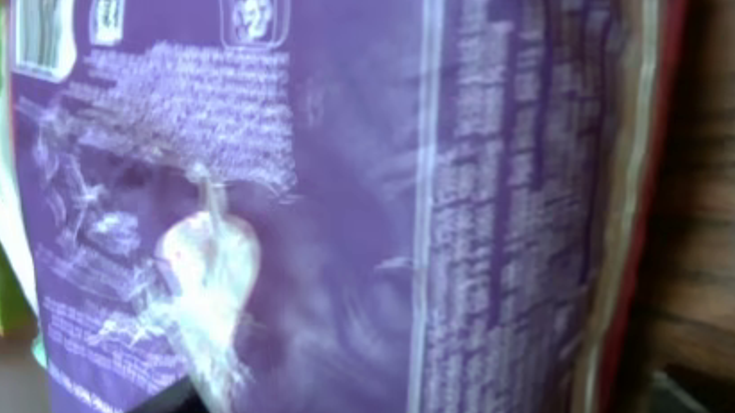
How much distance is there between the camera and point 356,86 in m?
0.057

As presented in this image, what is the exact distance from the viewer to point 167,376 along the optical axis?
0.308 feet

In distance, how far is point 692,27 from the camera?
8.0cm

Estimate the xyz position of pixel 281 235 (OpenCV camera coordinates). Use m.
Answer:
(-0.010, 0.003, 0.068)

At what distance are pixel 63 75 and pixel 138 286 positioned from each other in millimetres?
37

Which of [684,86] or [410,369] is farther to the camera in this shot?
[684,86]

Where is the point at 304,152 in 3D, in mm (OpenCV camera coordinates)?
(-6, -6, 63)

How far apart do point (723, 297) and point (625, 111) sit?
4.4 cm

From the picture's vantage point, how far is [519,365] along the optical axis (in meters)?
0.061

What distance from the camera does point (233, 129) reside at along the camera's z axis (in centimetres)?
7.0

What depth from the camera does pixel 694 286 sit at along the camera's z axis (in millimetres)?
86

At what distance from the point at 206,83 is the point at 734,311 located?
81 millimetres

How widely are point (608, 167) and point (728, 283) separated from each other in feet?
0.132

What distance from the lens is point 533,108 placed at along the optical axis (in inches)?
2.08

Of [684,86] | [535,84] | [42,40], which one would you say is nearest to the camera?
[535,84]

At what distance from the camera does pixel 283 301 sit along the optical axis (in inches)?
2.73

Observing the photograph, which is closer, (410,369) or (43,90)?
(410,369)

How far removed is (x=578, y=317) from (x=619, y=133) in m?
0.021

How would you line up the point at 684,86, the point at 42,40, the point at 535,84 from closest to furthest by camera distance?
1. the point at 535,84
2. the point at 684,86
3. the point at 42,40

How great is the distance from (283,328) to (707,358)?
0.066 meters

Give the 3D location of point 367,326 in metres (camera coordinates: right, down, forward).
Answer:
(0.000, 0.013, 0.063)

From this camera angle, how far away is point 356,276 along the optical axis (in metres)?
0.063

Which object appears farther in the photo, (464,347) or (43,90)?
(43,90)
